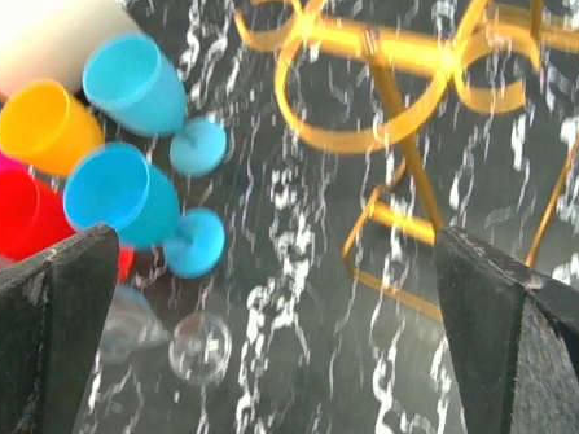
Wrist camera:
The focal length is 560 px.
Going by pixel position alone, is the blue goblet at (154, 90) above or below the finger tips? Above
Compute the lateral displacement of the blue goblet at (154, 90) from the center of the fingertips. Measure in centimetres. Left 13 cm
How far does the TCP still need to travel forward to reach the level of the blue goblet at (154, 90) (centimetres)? Around 31 cm
